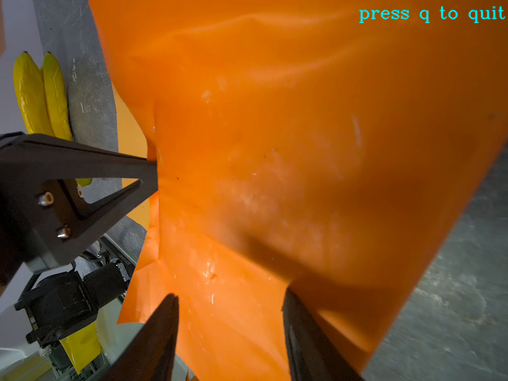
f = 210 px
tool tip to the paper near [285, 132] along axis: 0.8in
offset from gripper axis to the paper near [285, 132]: right: 0.9in, up: 2.6in
